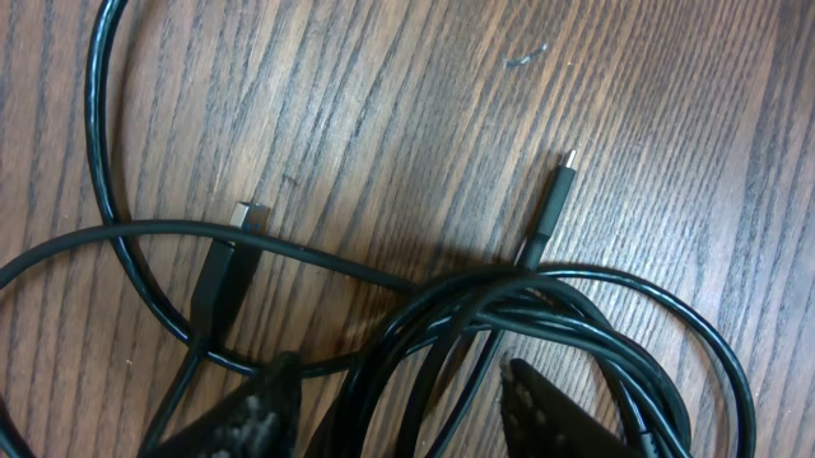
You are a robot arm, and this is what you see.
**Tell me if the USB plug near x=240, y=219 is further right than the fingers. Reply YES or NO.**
NO

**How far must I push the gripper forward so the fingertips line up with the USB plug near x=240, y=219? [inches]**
1.9

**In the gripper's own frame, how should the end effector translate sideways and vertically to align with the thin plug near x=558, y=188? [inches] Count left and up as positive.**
(-2.0, 1.0)

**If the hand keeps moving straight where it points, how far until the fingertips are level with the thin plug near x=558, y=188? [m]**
0.058

